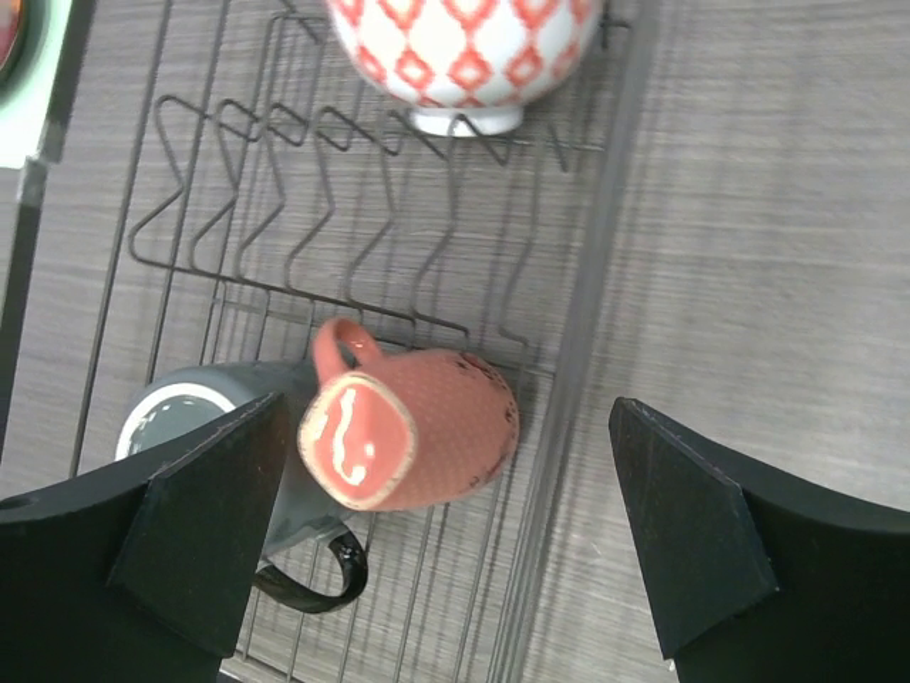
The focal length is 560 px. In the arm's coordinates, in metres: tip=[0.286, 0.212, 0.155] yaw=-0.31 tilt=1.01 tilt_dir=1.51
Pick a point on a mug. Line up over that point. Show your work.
Mug: at (408, 430)
Spot straight below the gripper: (551, 402)
Offset right in the image ≈ -0.025 m
Offset up in the image ≈ -0.008 m
Image right, in the arm's axes = (cos(yaw), sin(yaw)) = (cos(-0.31), sin(-0.31)) = (0.952, -0.305)
Image up, in the arm's axes = (-sin(yaw), cos(yaw)) = (0.305, 0.952)
Move = offset right × image right + offset up × image up = -0.025 × (0.952, -0.305) + (-0.008) × (0.305, 0.952) = (-0.026, 0.000) m
New position = tip + move = (0.286, 0.212) + (-0.026, 0.000) = (0.260, 0.212) m
Length of the move = √((-0.026)² + 0.000²) = 0.026 m
Already lined up (within 0.02 m)? 0.026 ≥ 0.02, so no
